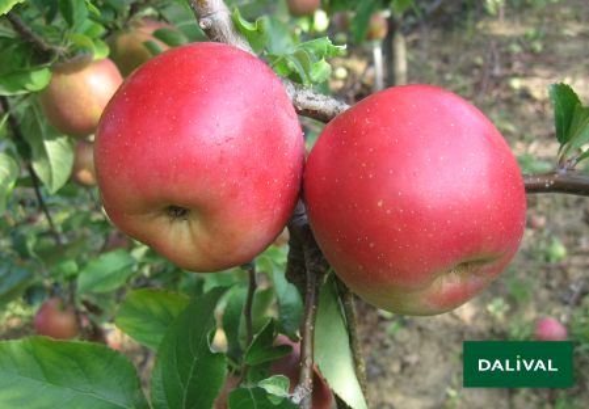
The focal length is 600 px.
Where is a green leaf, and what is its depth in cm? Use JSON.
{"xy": [47, 150], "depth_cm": 37.1}
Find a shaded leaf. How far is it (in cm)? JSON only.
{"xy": [150, 315], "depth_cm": 25.8}
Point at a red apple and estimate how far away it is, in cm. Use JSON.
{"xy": [415, 198], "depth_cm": 19.3}
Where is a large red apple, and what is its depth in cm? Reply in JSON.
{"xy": [200, 157], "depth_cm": 18.9}
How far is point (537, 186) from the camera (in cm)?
23.2
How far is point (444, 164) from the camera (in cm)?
19.4
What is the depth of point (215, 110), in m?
0.193
